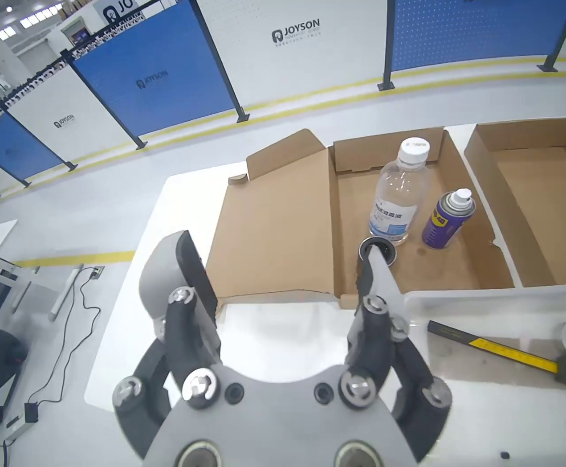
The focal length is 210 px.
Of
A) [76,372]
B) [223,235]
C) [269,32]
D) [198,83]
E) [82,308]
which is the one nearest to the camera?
[223,235]

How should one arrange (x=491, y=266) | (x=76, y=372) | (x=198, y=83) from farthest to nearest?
(x=198, y=83) > (x=76, y=372) > (x=491, y=266)

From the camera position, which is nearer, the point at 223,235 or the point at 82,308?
the point at 223,235

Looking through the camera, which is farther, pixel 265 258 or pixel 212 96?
pixel 212 96

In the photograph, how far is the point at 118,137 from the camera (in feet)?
9.055

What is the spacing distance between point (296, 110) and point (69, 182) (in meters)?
3.242

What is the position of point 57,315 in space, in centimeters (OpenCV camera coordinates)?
(-171.0, 61.6, 144.2)

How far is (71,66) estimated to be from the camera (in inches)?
78.04

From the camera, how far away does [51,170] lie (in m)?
3.244

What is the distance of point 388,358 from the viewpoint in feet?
0.236

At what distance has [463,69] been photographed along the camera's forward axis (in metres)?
1.875

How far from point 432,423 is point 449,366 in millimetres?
289

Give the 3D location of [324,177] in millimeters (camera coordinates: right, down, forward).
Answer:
(78, -106, 406)

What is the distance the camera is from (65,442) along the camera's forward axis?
934 mm

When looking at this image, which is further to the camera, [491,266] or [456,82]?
[456,82]

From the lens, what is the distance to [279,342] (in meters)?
0.334

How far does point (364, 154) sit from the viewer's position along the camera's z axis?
443 millimetres

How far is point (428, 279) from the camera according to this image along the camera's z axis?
12.84 inches

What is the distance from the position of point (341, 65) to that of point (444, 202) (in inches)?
90.96

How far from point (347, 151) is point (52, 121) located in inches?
157.32

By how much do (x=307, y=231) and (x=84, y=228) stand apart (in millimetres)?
2659

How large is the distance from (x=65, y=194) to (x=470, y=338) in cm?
396.9

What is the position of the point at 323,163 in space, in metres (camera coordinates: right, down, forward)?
(0.080, -0.137, 0.425)
